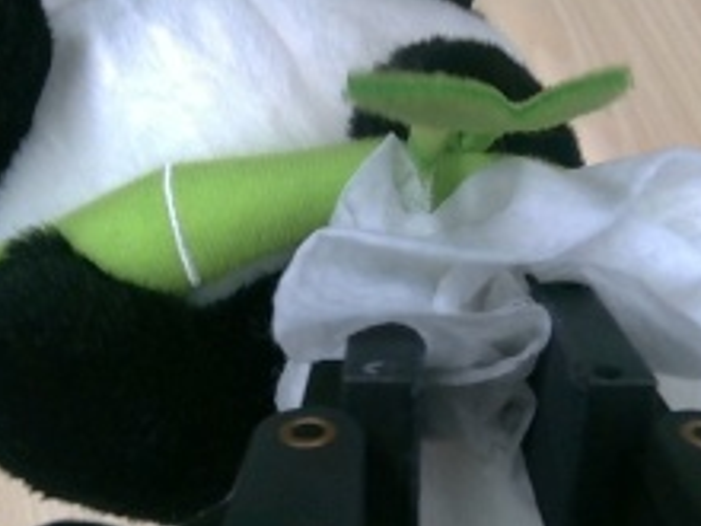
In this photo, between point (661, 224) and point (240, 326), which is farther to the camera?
point (240, 326)

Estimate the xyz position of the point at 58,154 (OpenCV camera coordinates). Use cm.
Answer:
(-5.0, -1.9, 12.3)

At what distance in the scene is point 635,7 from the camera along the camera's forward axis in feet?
0.85

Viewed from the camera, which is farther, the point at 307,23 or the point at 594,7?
the point at 594,7

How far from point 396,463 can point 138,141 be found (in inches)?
2.93

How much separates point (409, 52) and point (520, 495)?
7.7cm

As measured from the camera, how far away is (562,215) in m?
0.09

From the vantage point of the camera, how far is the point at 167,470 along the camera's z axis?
0.11m

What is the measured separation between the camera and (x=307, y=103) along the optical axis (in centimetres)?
12.1

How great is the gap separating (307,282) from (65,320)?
3.9 cm

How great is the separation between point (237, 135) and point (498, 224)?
0.05m

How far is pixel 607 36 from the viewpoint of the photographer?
0.830 feet

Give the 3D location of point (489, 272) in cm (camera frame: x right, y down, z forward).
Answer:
(1.8, 0.1, 8.8)

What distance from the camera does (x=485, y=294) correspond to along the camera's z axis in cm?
8.8

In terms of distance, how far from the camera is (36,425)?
0.348ft

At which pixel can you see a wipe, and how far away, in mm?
(552, 263), 88 mm

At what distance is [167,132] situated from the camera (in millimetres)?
119

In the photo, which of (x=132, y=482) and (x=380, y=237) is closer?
(x=380, y=237)
